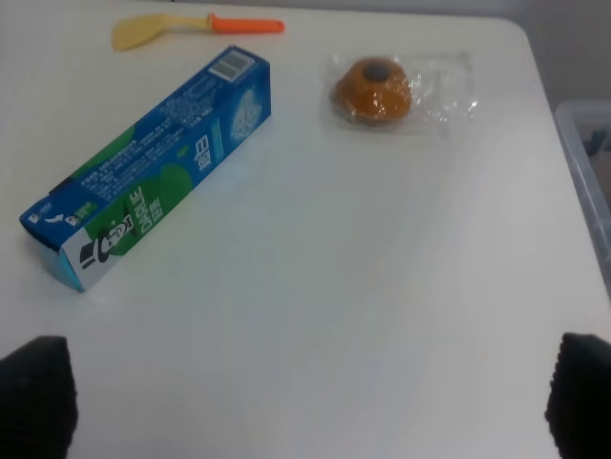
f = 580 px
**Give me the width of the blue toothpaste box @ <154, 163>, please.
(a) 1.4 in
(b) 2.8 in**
b

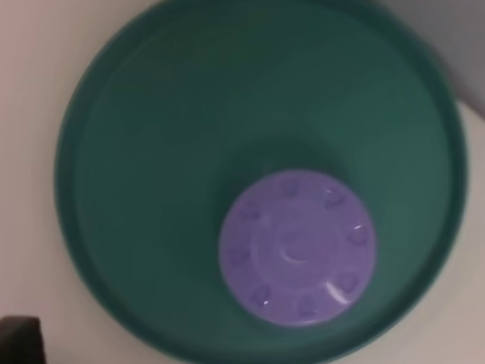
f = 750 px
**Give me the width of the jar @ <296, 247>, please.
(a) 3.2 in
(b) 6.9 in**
a

